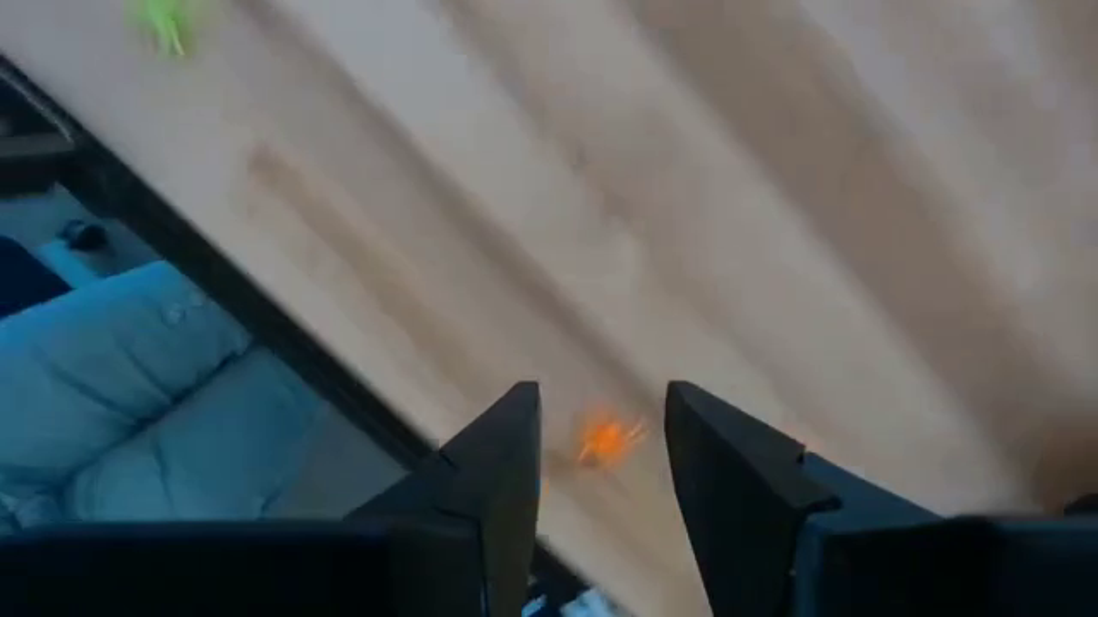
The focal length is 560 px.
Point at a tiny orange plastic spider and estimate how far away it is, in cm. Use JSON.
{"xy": [611, 437], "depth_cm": 25.5}
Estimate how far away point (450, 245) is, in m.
0.231
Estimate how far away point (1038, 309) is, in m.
0.224
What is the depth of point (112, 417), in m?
0.580
